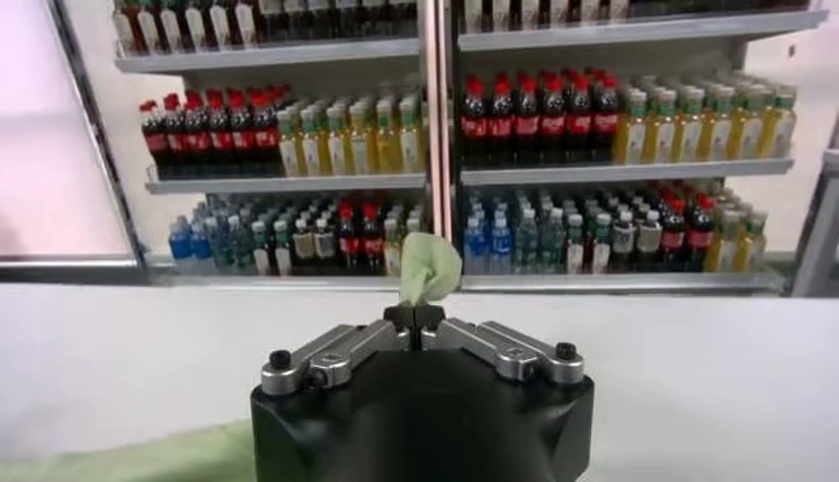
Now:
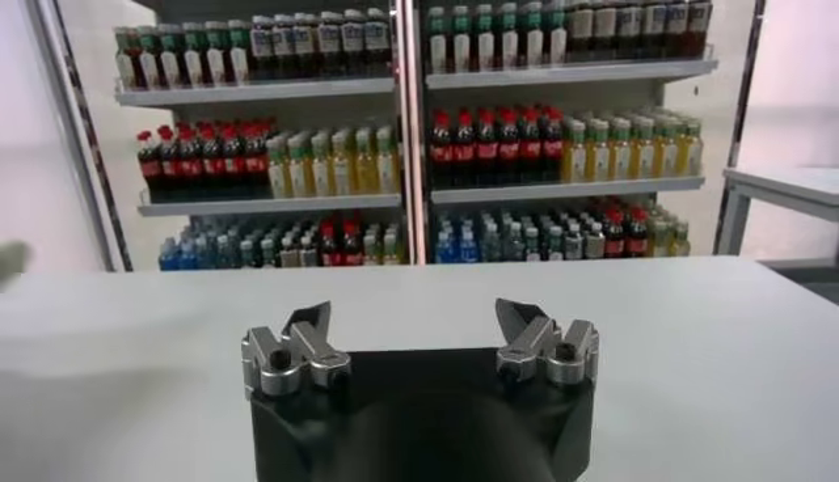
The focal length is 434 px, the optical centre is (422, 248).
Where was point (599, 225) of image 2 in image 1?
[656, 214]
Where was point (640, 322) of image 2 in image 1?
[757, 427]
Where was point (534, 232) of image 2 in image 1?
[577, 220]
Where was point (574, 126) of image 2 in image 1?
[633, 96]
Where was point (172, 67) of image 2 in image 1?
[173, 28]
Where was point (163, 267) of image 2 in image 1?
[173, 249]
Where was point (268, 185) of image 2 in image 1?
[279, 162]
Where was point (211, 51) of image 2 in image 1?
[214, 9]
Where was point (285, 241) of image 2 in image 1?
[299, 223]
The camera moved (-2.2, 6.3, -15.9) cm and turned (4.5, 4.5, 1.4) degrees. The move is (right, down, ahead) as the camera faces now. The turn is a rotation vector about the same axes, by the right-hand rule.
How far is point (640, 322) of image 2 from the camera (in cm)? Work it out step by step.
Same point in image 1: (757, 427)
Lens distortion: small
Without the rotation = (757, 427) rotated by (-4.5, -4.5, -1.4) degrees = (720, 449)
Parallax in y = 449 - 322 = 127 px
Pixels from centre = 449 - 248 = 201 px
Depth = (focal length * move down - pixels from centre * move ahead) / parallax = (434 * 6.3 - 201 * (-15.9)) / 127 = (2734.2 - (-3195.9)) / 127 = 5930.1 / 127 = 46.7 cm
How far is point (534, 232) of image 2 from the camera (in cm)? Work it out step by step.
Same point in image 1: (577, 220)
Lens distortion: small
Without the rotation = (577, 220) rotated by (-4.5, -4.5, -1.4) degrees = (539, 251)
Parallax in y = 251 - 232 = 19 px
Pixels from centre = 251 - 248 = 3 px
Depth = (focal length * move down - pixels from centre * move ahead) / parallax = (434 * 6.3 - 3 * (-15.9)) / 19 = (2734.2 - (-47.7)) / 19 = 2781.9 / 19 = 146.4 cm
